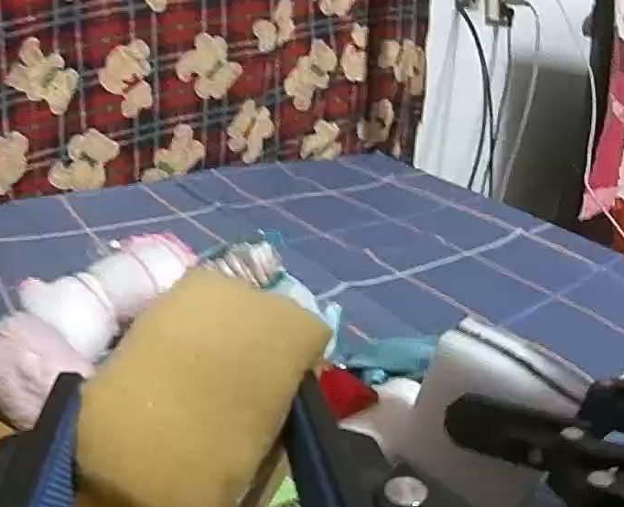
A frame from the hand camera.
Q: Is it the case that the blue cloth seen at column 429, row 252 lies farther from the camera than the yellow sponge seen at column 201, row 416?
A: Yes
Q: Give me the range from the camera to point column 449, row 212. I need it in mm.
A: 570mm
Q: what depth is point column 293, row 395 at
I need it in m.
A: 0.111m
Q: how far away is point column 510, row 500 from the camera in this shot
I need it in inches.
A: 7.0in
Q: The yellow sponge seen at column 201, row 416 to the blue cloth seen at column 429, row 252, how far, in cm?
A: 38.9cm
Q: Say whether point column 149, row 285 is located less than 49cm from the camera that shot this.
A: Yes
